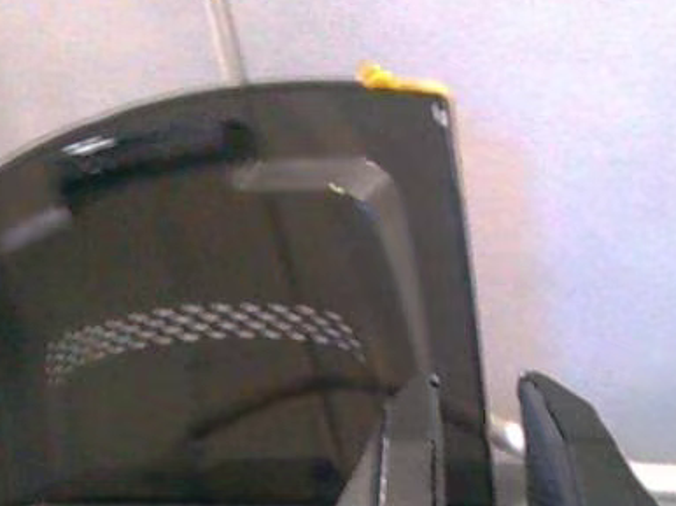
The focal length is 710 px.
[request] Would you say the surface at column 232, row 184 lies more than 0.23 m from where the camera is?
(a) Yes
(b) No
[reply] a
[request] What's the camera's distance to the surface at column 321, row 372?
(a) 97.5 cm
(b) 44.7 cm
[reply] b
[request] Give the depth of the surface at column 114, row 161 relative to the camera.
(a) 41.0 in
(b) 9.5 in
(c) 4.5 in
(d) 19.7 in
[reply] d
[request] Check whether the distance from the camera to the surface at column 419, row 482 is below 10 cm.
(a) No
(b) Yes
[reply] b
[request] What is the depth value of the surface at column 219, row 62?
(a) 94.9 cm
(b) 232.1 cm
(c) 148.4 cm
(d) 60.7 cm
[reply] d
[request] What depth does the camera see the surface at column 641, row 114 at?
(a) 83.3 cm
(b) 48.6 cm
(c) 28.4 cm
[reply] b
